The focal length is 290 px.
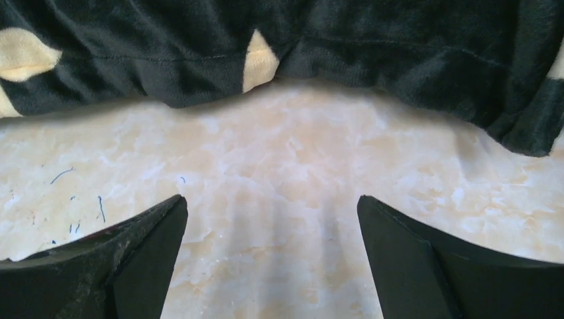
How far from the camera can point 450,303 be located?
7.2 centimetres

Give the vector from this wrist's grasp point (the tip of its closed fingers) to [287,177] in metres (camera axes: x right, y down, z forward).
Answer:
(0.008, -0.008, 0.074)

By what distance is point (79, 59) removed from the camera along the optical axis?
22.1 centimetres

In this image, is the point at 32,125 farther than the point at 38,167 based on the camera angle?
Yes

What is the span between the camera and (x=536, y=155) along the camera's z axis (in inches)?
6.64

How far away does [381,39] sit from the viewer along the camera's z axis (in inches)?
7.94

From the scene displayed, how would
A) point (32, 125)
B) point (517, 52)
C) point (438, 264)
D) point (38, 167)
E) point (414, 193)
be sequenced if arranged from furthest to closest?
point (32, 125) → point (38, 167) → point (414, 193) → point (517, 52) → point (438, 264)

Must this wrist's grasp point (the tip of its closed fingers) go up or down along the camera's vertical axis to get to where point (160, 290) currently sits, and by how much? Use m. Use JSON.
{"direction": "down", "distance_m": 0.031}

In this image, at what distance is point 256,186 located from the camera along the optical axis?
221 millimetres

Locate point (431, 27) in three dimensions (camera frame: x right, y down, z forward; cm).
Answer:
(9.8, -8.8, 18.7)

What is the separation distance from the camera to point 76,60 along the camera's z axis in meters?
0.22

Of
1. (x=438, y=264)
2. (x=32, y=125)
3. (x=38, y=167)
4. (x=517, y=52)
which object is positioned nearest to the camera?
(x=438, y=264)

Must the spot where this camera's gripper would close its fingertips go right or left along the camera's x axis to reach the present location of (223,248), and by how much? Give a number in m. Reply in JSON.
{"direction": "left", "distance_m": 0.037}

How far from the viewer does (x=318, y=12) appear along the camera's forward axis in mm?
198

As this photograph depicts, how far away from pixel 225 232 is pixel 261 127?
9.3cm

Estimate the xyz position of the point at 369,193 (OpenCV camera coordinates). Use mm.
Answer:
(64, 23, 212)

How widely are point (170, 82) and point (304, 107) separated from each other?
113 millimetres

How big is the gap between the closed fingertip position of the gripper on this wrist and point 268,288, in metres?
0.07

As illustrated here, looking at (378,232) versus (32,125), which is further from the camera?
(32,125)

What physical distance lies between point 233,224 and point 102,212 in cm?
10.3

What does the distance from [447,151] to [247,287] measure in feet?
0.60

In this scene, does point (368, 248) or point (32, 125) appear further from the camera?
point (32, 125)

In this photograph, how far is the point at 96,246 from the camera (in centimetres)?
8.1

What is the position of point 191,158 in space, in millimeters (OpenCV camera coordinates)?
(-74, -2, 236)

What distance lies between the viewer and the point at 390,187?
0.21 metres

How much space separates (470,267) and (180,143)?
0.23 m

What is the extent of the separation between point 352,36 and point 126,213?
0.21 m
